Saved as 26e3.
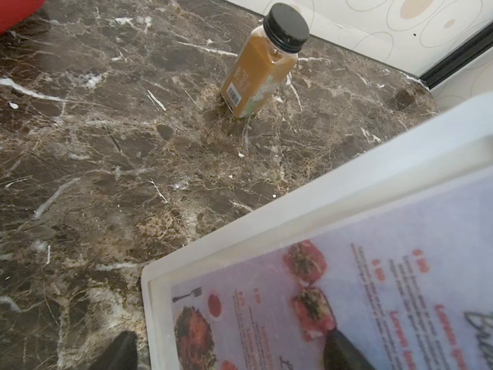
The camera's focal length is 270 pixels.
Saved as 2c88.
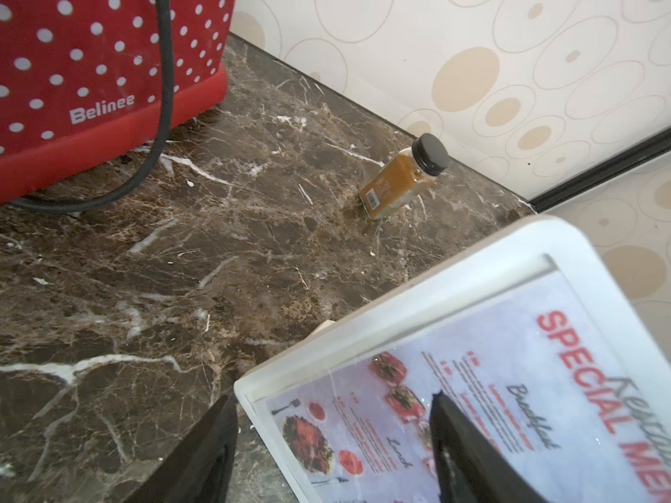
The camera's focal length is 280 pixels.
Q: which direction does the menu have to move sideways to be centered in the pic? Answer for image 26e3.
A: left
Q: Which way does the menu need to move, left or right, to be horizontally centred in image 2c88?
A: left
